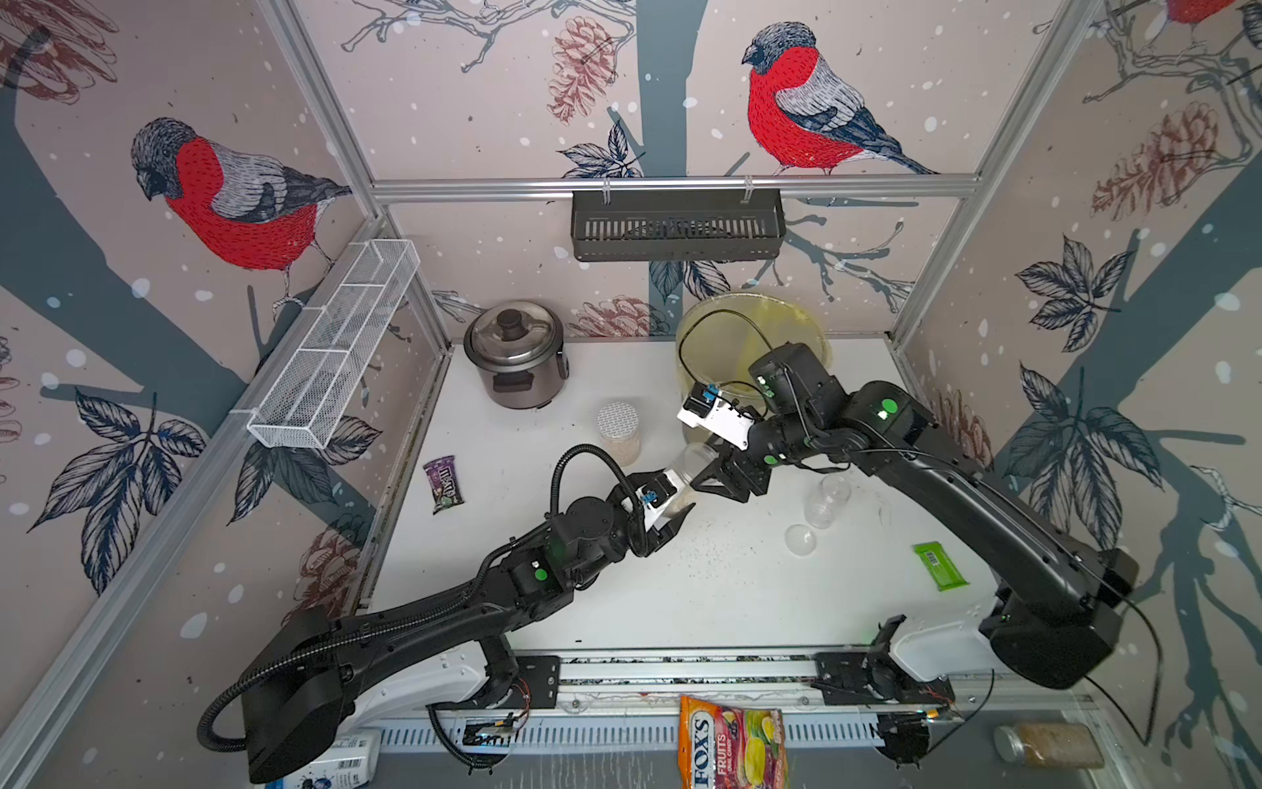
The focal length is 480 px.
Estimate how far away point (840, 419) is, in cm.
46.2
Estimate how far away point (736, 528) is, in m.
0.915
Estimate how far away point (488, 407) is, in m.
1.096
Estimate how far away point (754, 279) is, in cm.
116.2
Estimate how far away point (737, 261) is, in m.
1.128
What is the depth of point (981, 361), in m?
0.939
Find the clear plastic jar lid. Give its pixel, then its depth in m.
(798, 538), 0.908 m
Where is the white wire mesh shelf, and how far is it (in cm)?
(383, 266), 94.7 cm
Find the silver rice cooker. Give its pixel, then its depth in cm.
(515, 347), 98.7 cm
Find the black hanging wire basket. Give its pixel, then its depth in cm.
(647, 225), 108.0 cm
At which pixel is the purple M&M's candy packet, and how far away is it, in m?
(445, 493), 0.947 m
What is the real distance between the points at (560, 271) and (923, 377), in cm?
92.2
